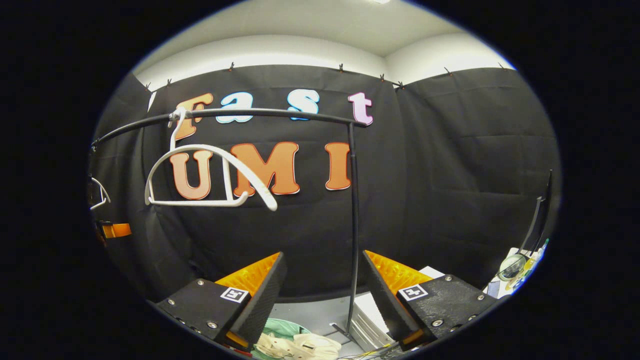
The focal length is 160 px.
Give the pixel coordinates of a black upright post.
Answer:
[354,219]

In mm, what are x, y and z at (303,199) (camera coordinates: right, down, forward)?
(-101, 99, 899)

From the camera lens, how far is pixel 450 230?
77.7cm

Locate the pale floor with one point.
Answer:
[320, 312]

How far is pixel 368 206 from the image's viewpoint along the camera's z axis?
1.025 m

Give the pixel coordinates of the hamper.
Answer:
(280, 330)

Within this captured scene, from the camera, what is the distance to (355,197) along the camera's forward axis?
41.8 centimetres

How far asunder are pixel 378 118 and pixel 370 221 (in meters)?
0.832

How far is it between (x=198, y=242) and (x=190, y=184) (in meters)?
0.409

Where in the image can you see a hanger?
[205,175]

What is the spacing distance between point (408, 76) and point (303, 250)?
2259 mm

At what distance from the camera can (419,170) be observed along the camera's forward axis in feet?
3.370

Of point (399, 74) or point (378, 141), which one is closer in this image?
point (378, 141)

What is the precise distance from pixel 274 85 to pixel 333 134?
0.537 meters

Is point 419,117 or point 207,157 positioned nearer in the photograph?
point 207,157

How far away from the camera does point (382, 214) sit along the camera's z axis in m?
1.065

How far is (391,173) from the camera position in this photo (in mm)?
1063

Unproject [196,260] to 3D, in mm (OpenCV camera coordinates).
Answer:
(-848, 593, 715)

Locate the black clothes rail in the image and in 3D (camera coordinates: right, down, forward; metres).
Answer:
[260,112], at (-0.120, -0.161, 0.272)

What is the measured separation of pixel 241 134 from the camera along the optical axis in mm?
777

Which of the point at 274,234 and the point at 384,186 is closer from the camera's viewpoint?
the point at 274,234

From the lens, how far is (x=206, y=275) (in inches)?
29.54
